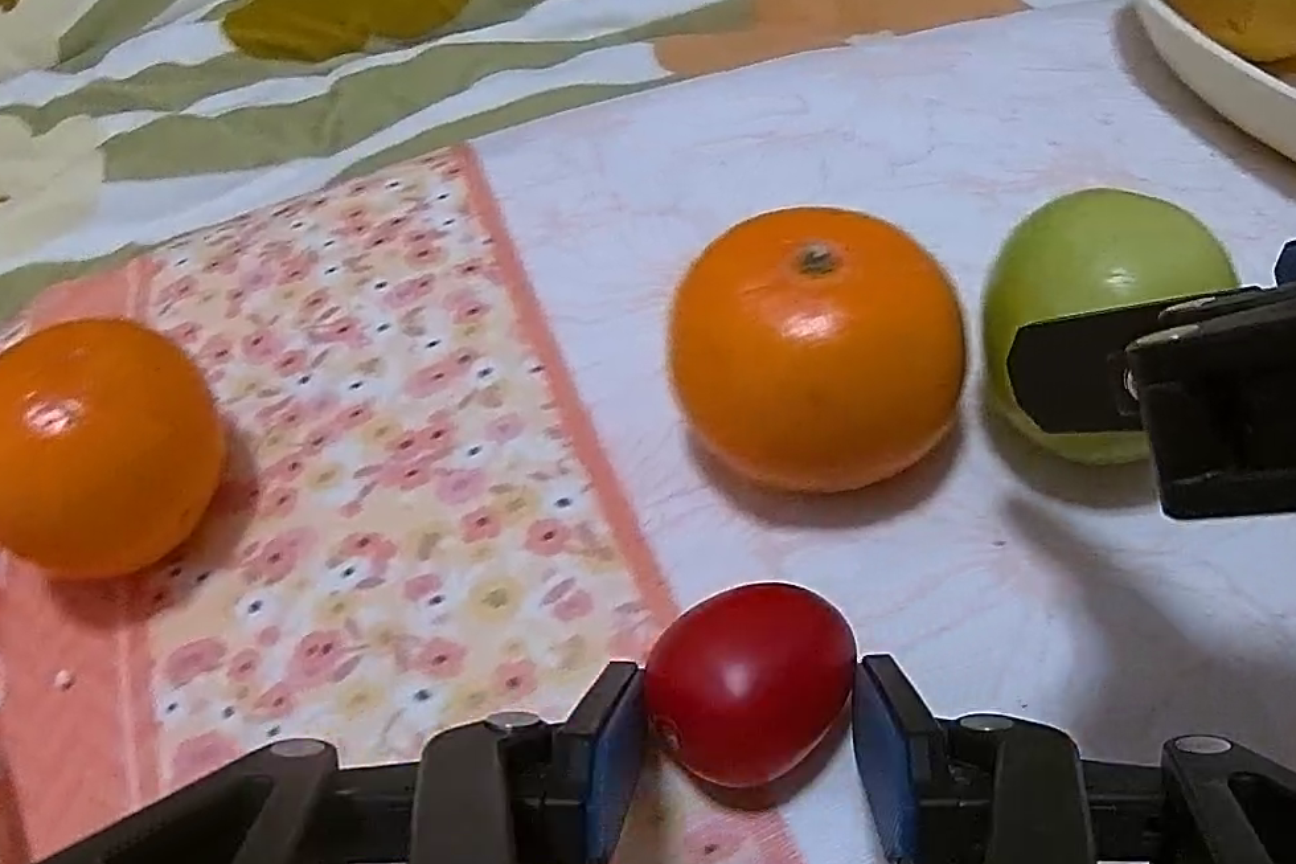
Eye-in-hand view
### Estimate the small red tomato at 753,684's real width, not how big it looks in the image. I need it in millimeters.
My estimate is 34 mm.

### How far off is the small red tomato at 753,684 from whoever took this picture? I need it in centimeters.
Looks like 14.2 cm.

